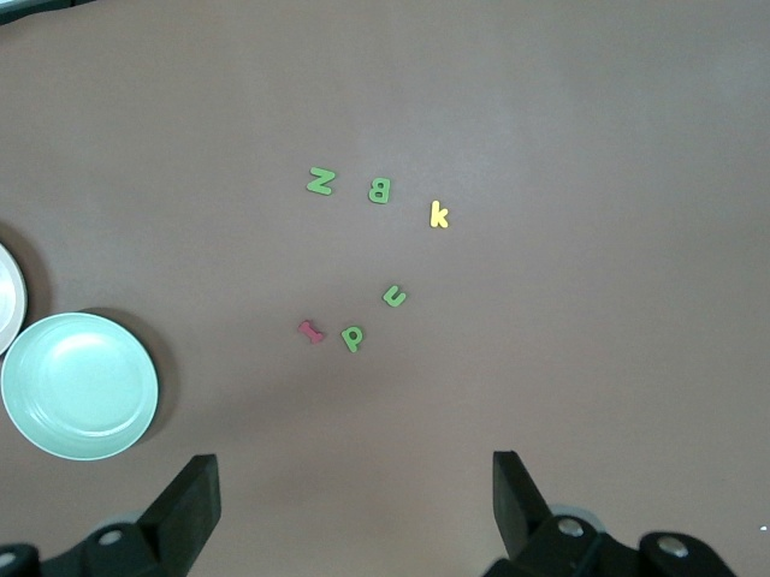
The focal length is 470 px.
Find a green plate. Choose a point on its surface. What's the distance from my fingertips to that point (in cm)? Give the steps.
Where the fingertips would meet: at (356, 459), depth ≈ 16.4 cm
Green plate: at (78, 378), depth ≈ 61.9 cm
Forward = object depth − fingertip depth = 61.9 − 16.4 = 45.5 cm
Right of the fingertips ≈ -40.3 cm
Down from the fingertips ≈ 5.8 cm
Total distance = √(forward² + right² + down²) = √(45.5² + (-40.3)² + 5.8²) = 61.1 cm
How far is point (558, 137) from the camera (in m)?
0.601
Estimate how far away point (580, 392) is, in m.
0.646
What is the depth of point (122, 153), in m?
0.588
